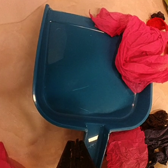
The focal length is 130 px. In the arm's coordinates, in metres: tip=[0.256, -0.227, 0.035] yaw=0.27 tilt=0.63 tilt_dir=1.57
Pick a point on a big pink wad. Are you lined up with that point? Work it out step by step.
Big pink wad: at (143, 55)
Spot straight below the gripper: (69, 135)
Gap right in the picture: about 0.072 m
Gap up in the picture: about 0.077 m
Picture right, in the arm's axes = (cos(yaw), sin(yaw)) = (cos(0.27), sin(0.27)) = (0.964, 0.267)
Picture up, in the arm's axes = (-sin(yaw), cos(yaw)) = (-0.267, 0.964)
Move = gap right * picture right + gap up * picture up = 0.072 * (0.964, 0.267) + 0.077 * (-0.267, 0.964) = (0.049, 0.093) m
New position = tip + move = (0.256, -0.227) + (0.049, 0.093) = (0.305, -0.134) m
Length of the move = sqrt(0.049^2 + 0.093^2) = 0.105 m
Lined up (within 0.02 m)? 0.105 >= 0.02, so no
